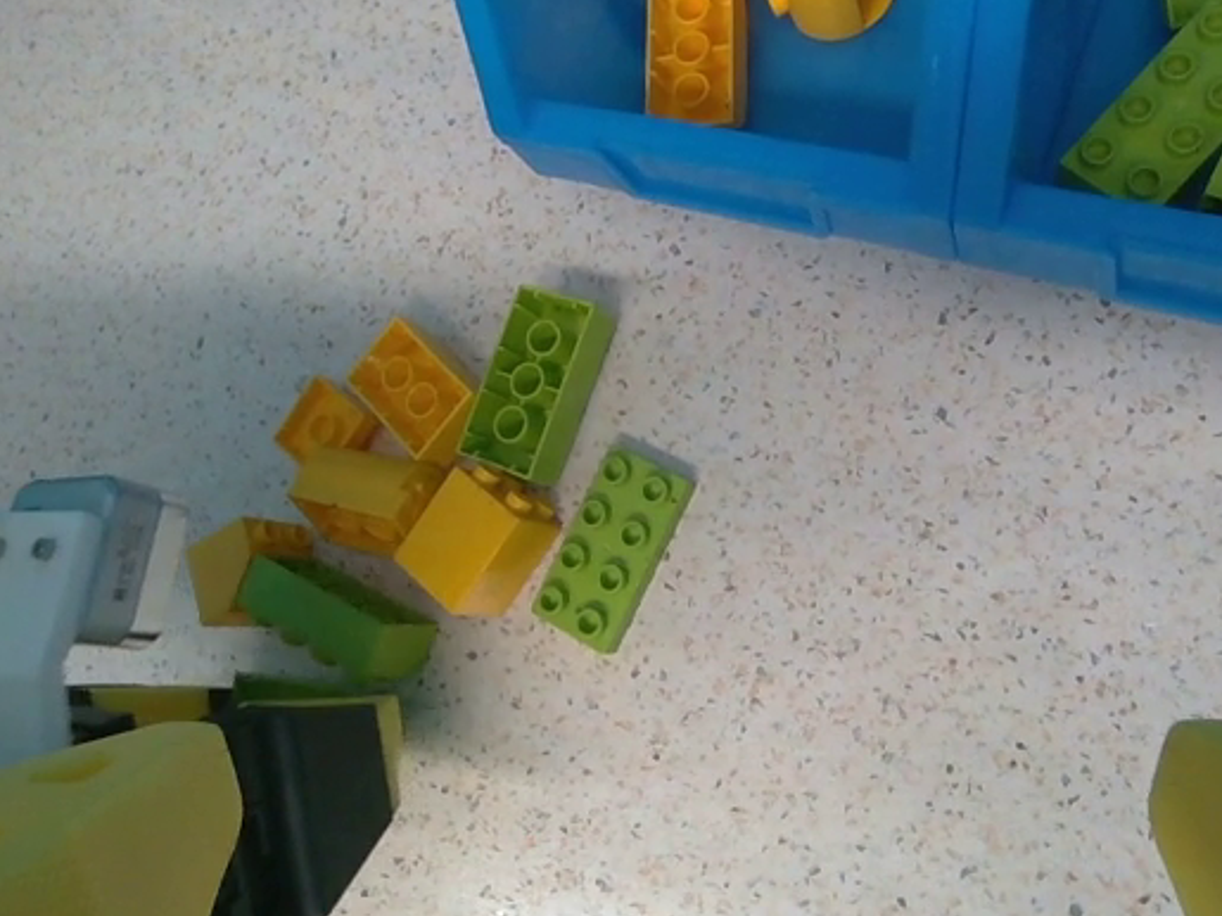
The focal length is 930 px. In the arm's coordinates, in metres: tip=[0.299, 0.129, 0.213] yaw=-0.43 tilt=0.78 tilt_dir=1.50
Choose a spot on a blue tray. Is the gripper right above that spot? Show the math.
Blue tray: pixel (724, 155)
Where the gripper would land: (911, 700)
Gap right in the picture ≈ -0.035 m
Gap up in the picture ≈ 0.156 m
Picture right, in the arm's axes = (cos(yaw), sin(yaw)) = (cos(-0.43), sin(-0.43)) = (0.909, -0.417)
Picture up, in the arm's axes = (-sin(yaw), cos(yaw)) = (0.417, 0.909)
Move = gap right × picture right + gap up × picture up = -0.035 × (0.909, -0.417) + 0.156 × (0.417, 0.909) = (0.033, 0.156) m
Goal = tip + move = (0.299, 0.129) + (0.033, 0.156) = (0.332, 0.285) m
Distance to move = √(0.033² + 0.156²) = 0.159 m
Lined up (within 0.02 m)? 0.159 ≥ 0.02, so no
